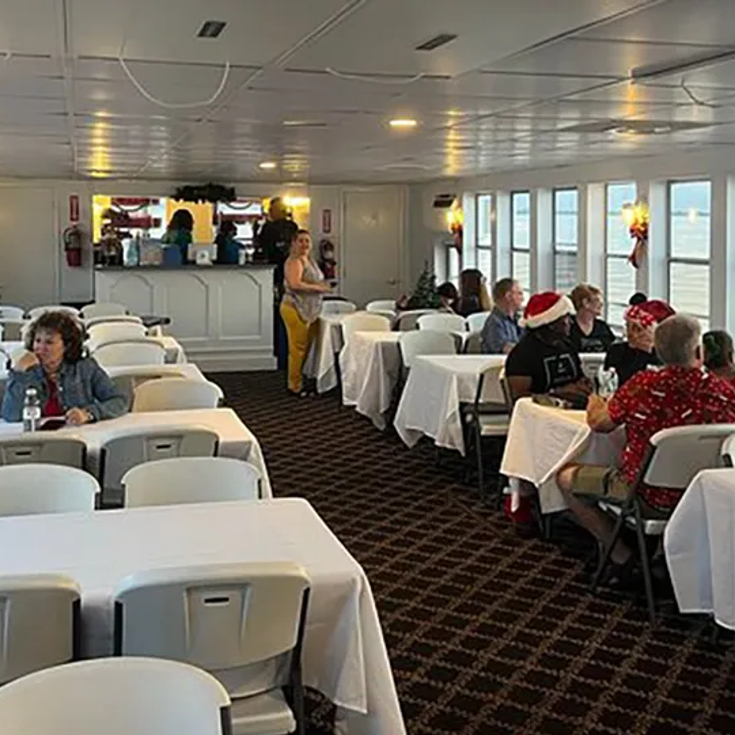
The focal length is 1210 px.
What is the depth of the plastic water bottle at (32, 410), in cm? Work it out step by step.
Endpoints: (31, 388), (31, 432)
Physical size: about 17.8 cm
Apparent size = 432 - 388 = 44 px
Distance = focal length * physical size / apparent size = 1210 * 17.8 / 44 = 489.5 cm
